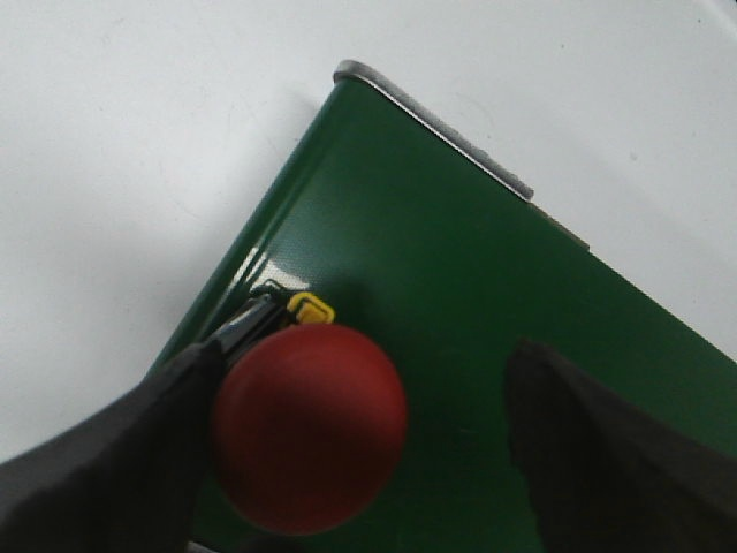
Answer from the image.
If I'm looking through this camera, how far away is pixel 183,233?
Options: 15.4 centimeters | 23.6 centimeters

23.6 centimeters

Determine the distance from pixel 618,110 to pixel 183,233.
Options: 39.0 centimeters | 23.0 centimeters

23.0 centimeters

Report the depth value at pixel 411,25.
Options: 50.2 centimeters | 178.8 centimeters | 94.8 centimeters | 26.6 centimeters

26.6 centimeters

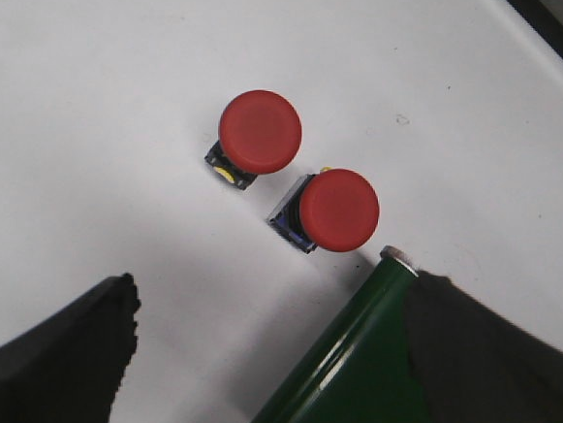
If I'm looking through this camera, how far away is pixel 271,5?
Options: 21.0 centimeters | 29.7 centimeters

29.7 centimeters

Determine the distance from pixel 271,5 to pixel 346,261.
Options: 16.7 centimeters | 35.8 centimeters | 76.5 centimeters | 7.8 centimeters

16.7 centimeters

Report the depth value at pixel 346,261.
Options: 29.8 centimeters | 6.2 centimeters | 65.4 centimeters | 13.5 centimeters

29.8 centimeters

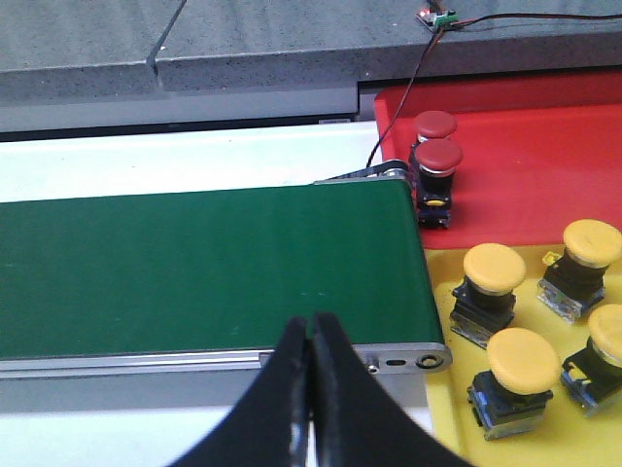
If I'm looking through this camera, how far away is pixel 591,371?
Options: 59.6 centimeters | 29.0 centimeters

29.0 centimeters

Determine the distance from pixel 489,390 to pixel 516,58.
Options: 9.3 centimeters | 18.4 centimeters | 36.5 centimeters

36.5 centimeters

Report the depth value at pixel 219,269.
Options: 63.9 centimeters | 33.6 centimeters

33.6 centimeters

